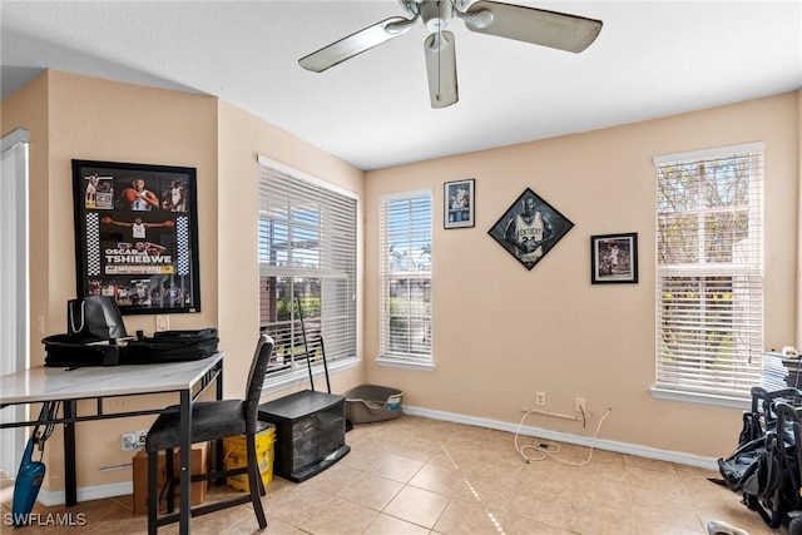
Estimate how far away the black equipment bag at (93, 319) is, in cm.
200.8
